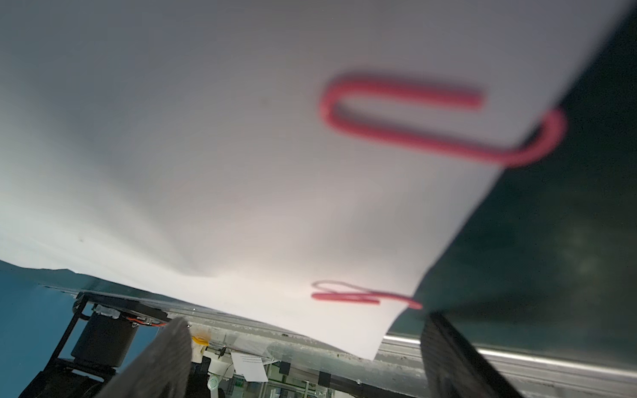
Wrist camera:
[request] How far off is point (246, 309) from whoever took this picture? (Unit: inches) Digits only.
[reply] 6.4
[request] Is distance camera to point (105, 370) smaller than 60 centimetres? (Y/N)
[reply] Y
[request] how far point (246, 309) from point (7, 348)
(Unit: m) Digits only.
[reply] 0.691
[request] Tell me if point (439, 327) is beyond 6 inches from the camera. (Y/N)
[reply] N
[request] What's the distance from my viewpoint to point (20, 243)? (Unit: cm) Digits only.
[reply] 14.8
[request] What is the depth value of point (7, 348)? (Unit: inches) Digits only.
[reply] 21.0
